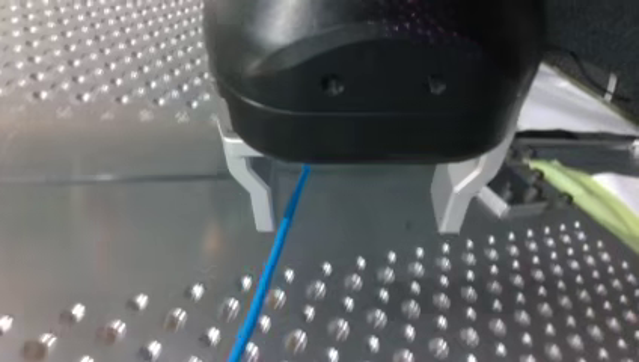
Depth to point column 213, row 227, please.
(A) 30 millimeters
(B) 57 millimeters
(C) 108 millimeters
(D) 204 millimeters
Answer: (D)
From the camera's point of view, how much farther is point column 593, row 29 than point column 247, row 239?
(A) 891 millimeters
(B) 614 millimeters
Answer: (B)
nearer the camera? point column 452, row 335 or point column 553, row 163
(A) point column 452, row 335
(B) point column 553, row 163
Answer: (A)
